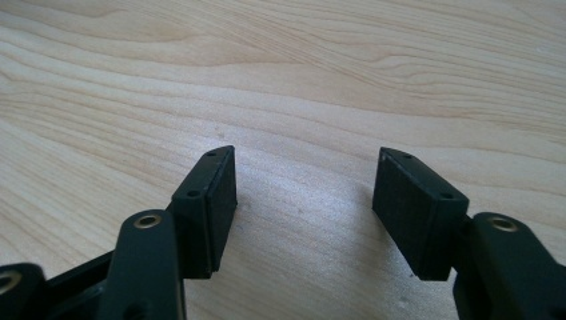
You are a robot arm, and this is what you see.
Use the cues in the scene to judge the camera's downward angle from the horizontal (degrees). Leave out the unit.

61

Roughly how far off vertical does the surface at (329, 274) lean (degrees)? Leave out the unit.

90

